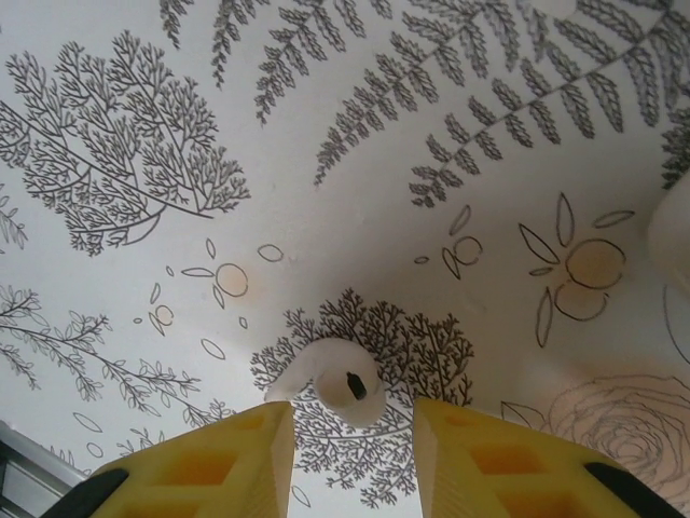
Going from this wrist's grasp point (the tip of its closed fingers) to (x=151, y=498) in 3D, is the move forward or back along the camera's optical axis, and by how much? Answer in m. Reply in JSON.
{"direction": "back", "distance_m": 0.035}

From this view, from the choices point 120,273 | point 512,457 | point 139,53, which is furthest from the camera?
point 120,273

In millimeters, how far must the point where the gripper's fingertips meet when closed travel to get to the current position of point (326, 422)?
22

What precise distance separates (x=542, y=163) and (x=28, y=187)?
131 millimetres

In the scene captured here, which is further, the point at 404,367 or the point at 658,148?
the point at 404,367

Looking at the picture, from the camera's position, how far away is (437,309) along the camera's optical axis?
9.4 centimetres

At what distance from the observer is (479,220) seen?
0.282 ft

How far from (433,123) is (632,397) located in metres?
0.071

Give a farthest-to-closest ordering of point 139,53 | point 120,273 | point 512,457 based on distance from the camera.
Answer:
point 120,273 > point 139,53 > point 512,457

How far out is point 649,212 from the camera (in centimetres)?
7.7

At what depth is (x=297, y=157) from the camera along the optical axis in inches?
3.63

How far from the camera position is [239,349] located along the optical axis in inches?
4.44

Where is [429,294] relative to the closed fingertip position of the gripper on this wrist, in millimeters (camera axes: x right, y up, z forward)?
(17, 28, 0)

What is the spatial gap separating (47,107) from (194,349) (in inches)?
2.87

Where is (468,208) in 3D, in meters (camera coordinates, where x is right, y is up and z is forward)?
(0.024, 0.010, 0.086)

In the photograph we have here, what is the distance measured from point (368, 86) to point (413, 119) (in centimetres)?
1.1

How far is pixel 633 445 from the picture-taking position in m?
0.091

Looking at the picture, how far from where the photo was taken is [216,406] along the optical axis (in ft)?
0.398

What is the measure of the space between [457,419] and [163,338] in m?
0.084

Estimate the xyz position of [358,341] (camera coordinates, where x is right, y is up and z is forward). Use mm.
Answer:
(2, -20, 102)

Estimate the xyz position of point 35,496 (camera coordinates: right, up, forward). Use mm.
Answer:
(-122, -93, 163)

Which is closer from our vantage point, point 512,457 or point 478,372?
point 512,457

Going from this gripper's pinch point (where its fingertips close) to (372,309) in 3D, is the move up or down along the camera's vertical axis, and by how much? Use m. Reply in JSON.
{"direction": "up", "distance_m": 0.024}

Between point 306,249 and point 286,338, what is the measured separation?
25 millimetres

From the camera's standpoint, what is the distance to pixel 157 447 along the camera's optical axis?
2.76 inches

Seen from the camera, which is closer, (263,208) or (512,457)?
(512,457)

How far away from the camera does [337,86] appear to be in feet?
0.280
